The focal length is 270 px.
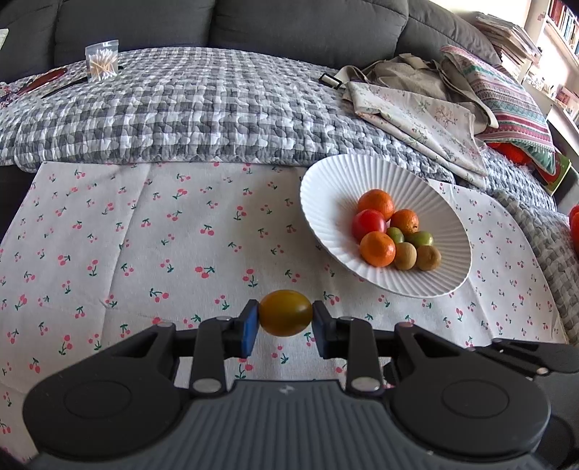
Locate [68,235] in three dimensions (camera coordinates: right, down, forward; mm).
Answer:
(-235, -8, 222)

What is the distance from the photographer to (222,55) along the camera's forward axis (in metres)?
0.56

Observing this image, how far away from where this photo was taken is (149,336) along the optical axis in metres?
0.09

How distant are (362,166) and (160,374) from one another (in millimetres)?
340

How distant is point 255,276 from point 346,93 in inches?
16.38

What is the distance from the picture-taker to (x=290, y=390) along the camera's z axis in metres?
0.06

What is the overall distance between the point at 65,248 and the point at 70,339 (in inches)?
4.03

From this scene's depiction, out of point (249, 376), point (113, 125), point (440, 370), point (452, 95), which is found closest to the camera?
point (440, 370)

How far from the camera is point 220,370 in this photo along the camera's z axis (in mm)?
67

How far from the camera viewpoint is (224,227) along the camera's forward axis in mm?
273

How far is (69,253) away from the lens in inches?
8.27

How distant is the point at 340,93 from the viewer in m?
0.48

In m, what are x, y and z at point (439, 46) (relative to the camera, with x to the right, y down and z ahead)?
(0.546, -0.700, 0.643)

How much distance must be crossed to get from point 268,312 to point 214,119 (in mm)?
284

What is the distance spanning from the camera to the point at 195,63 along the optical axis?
468mm

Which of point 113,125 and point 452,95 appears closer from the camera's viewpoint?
point 113,125

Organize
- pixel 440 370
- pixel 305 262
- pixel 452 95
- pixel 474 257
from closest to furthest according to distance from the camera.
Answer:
pixel 440 370, pixel 305 262, pixel 474 257, pixel 452 95

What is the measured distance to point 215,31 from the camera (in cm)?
60.2

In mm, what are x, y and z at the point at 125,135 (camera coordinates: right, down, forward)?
(-212, -143, 289)

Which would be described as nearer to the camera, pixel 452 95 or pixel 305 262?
pixel 305 262

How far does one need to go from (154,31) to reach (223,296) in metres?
0.81

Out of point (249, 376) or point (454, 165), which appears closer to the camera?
point (249, 376)

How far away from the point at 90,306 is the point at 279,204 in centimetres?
22.6
